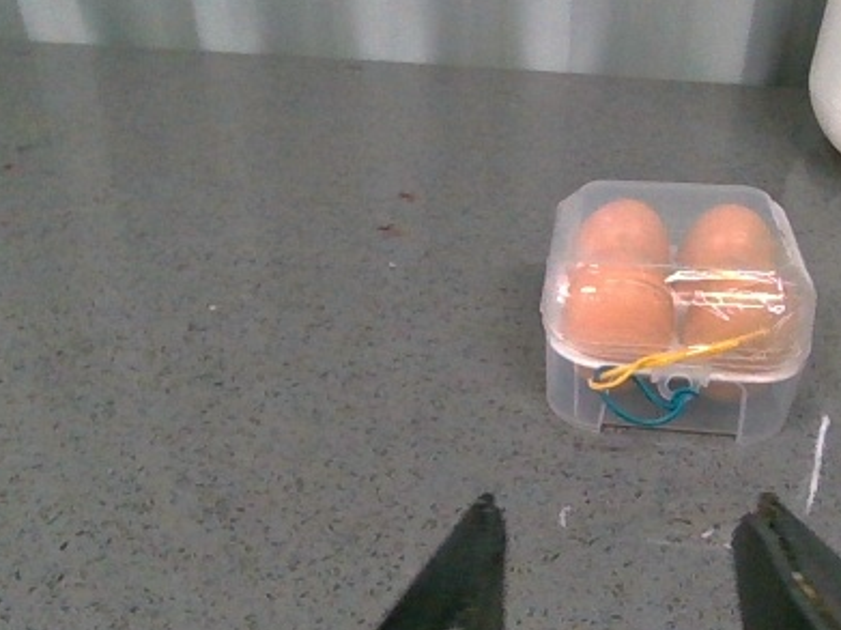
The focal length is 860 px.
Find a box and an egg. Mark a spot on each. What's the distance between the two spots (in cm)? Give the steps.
Box: pixel (680, 299), depth ≈ 31.3 cm
Egg: pixel (622, 233), depth ≈ 34.6 cm
Gap in the image plane ≈ 3.4 cm
Depth gap = 34.6 − 31.3 = 3.3 cm
Distance = √(gap in the image plane² + depth gap²) = √(3.4² + 3.3²) = 4.7 cm
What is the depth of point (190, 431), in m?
0.317
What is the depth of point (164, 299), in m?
0.396
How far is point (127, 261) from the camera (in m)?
0.424
